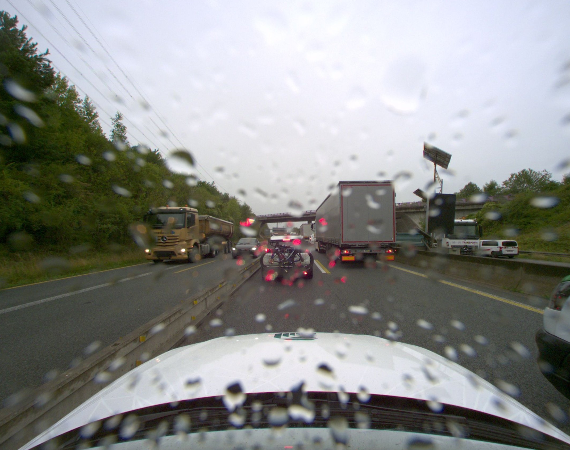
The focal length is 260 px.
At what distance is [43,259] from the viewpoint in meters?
13.2

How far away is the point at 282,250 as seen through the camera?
8.05m

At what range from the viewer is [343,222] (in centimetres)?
1154

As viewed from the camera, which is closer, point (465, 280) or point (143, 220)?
point (465, 280)

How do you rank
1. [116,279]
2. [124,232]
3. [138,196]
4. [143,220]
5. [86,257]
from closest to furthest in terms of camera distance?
[116,279]
[86,257]
[124,232]
[143,220]
[138,196]

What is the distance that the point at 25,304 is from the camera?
19.9 feet

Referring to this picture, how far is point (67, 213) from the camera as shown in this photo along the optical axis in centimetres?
1391

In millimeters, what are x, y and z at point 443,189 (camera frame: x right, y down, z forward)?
(8456, -1873, 13561)

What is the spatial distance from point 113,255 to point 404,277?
16218 millimetres

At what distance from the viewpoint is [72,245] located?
15.5 meters

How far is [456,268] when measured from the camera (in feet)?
30.9

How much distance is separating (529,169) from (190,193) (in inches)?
2722

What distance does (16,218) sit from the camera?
1207cm

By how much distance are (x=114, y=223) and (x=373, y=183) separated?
18.6 m

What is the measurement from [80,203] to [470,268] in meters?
22.0

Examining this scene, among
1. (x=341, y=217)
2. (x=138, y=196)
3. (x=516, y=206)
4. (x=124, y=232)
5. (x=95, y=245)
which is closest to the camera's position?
(x=341, y=217)

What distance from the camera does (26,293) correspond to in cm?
741

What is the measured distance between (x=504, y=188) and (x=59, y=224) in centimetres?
7659

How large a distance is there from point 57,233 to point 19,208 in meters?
2.80

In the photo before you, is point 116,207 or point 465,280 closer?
point 465,280

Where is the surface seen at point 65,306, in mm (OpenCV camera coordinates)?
(-4845, 1792, 5789)

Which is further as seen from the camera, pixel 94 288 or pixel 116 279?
pixel 116 279

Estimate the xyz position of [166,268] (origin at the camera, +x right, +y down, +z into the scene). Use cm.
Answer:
(-580, 213, 1282)
